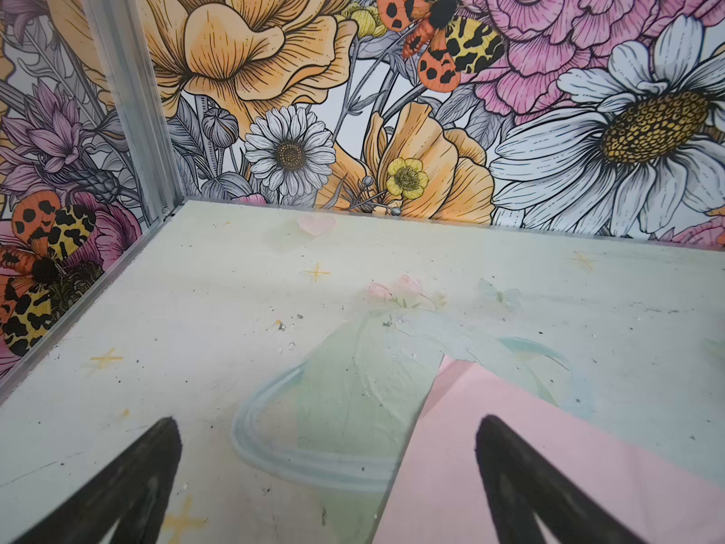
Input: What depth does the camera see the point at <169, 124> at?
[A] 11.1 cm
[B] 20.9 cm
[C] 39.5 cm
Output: [C] 39.5 cm
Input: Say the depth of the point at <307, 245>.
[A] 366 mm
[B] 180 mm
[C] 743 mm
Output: [A] 366 mm
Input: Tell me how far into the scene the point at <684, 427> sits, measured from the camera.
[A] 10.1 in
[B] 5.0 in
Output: [A] 10.1 in
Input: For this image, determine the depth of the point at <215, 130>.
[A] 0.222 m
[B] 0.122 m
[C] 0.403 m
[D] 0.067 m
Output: [C] 0.403 m
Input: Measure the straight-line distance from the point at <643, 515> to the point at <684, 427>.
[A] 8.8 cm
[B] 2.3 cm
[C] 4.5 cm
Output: [A] 8.8 cm
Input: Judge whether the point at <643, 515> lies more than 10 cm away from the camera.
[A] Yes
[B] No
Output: [A] Yes
